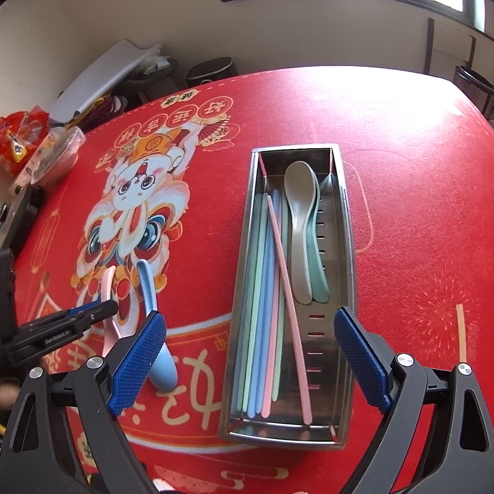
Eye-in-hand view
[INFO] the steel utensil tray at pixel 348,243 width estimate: 9.6 cm.
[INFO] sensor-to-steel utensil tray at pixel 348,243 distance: 17.9 cm.
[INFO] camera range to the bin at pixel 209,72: 80.7 cm.
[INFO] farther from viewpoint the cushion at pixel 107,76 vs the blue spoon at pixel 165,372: The cushion.
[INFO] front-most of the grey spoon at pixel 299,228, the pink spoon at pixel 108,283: The grey spoon.
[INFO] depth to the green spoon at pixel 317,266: 19.8 cm.
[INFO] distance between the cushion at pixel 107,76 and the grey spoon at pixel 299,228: 108.8 cm.
